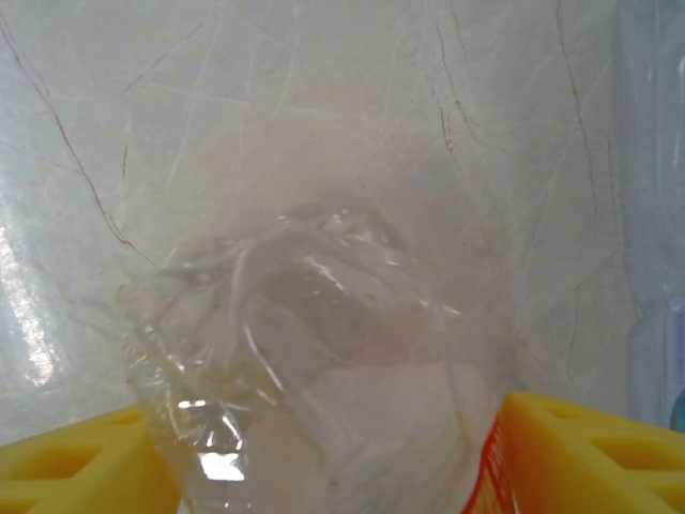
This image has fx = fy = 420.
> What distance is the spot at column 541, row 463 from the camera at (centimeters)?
7.5 centimeters.
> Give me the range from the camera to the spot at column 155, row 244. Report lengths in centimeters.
Maybe 9.8 centimeters.
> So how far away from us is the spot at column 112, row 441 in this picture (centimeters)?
Somewhere near 7.0 centimeters.
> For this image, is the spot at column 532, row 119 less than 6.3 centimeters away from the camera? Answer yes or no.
no
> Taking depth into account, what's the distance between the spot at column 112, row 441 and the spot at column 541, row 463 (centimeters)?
About 7.5 centimeters, straight-line.
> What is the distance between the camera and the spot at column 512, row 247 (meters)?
I'd say 0.113 meters.
